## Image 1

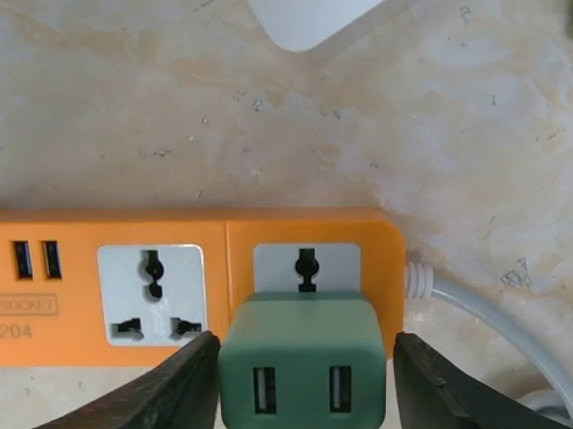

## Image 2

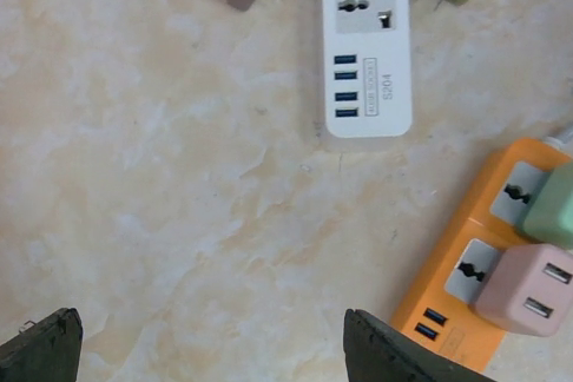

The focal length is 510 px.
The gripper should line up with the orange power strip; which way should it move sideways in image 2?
Right
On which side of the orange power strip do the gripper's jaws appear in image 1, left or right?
Right
